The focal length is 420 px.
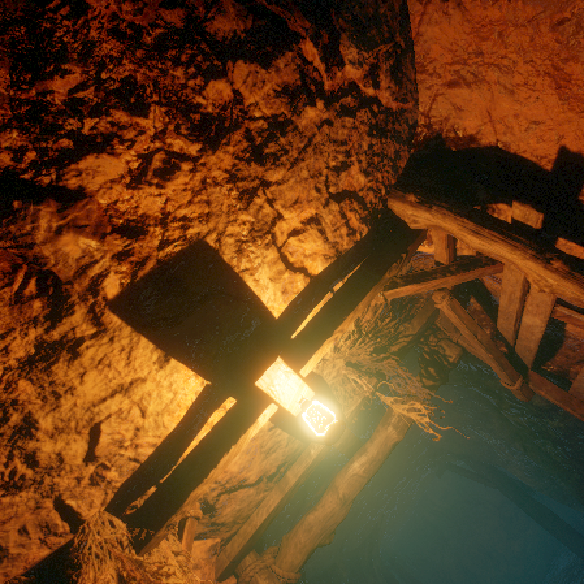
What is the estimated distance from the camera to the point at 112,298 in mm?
2508

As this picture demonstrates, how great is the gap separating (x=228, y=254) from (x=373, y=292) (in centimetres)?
160

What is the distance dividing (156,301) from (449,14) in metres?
2.89

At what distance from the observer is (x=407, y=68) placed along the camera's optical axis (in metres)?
3.27

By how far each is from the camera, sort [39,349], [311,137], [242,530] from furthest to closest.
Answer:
[242,530] > [311,137] > [39,349]

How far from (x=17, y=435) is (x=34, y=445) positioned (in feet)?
0.52

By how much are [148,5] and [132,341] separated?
192 cm

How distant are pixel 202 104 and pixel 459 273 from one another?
3081mm

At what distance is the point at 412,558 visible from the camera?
54.2ft

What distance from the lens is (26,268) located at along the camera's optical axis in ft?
6.78

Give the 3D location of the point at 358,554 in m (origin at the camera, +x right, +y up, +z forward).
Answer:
(1.80, -6.77, 11.28)

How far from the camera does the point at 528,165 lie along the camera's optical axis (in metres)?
3.29

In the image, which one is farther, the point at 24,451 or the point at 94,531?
the point at 94,531

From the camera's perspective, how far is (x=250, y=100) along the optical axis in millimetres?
2332

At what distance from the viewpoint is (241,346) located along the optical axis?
3.68 m

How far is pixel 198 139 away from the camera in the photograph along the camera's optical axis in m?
2.23

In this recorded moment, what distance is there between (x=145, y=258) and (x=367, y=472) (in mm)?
4298

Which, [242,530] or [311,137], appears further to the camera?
[242,530]

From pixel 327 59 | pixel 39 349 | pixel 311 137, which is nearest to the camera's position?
pixel 39 349

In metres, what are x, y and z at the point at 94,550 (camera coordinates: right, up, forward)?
(-1.35, -1.78, 3.20)

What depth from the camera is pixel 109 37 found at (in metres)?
1.69

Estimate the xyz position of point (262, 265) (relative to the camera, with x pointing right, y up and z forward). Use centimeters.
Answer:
(-22, 21, 325)

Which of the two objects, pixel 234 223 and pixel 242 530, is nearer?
pixel 234 223
